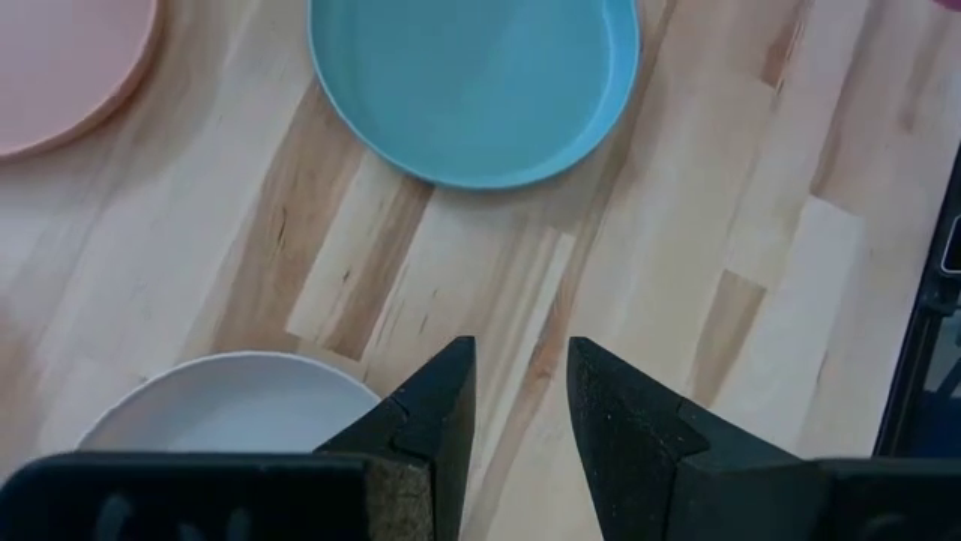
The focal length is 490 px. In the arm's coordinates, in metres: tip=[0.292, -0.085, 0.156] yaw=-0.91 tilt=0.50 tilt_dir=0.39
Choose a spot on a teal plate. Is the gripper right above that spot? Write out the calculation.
Teal plate: pixel (478, 84)
Spot straight below the gripper: (460, 346)
Gap right in the picture ≈ 0.010 m
Gap up in the picture ≈ 0.154 m
Picture right, in the arm's axes = (cos(yaw), sin(yaw)) = (cos(-0.91), sin(-0.91)) = (0.614, -0.790)
Picture up, in the arm's axes = (-sin(yaw), cos(yaw)) = (0.790, 0.614)
Move = gap right · picture right + gap up · picture up = 0.010 · (0.614, -0.790) + 0.154 · (0.790, 0.614) = (0.128, 0.087) m
New position = tip + move = (0.292, -0.085) + (0.128, 0.087) = (0.420, 0.002) m
Distance to move = √(0.128² + 0.087²) = 0.155 m
Lined up (within 0.02 m)? 0.155 ≥ 0.02, so no
